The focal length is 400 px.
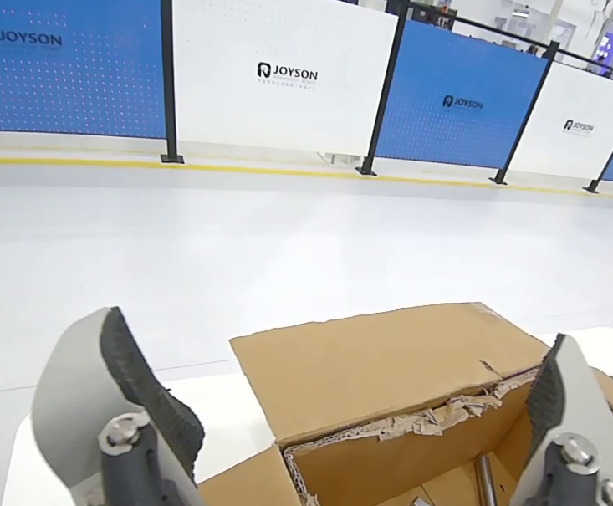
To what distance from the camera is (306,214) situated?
8.036 ft

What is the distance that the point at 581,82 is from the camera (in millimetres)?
3530

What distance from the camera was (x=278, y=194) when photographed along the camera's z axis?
2.626 m

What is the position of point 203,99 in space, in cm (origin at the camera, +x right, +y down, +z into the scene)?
(-62.9, -93.5, 271.1)

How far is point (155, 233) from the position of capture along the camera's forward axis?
1.971 meters

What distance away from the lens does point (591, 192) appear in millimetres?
4311

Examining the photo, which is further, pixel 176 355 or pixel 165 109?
pixel 165 109

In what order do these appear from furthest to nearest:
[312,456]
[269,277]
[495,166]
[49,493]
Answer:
[495,166], [269,277], [49,493], [312,456]

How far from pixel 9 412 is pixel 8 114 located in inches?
77.37

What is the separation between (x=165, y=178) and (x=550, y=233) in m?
2.754

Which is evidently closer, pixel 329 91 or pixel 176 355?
pixel 176 355

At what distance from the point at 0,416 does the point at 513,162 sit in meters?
4.089

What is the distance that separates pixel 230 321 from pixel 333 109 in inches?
79.75

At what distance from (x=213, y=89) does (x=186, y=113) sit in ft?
0.732

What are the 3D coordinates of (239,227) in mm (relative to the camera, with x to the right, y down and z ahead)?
(-342, -123, 2163)

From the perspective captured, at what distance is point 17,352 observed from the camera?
4.067 ft

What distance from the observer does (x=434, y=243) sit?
7.991 feet

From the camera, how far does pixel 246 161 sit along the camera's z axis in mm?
3020

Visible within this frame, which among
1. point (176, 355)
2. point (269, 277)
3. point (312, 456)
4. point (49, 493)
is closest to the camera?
point (312, 456)

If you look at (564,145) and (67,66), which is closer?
(67,66)

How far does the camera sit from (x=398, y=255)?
221.8 cm

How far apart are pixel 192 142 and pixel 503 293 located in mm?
2159

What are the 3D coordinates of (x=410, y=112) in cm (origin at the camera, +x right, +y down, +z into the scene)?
(80.9, -108.6, 323.4)
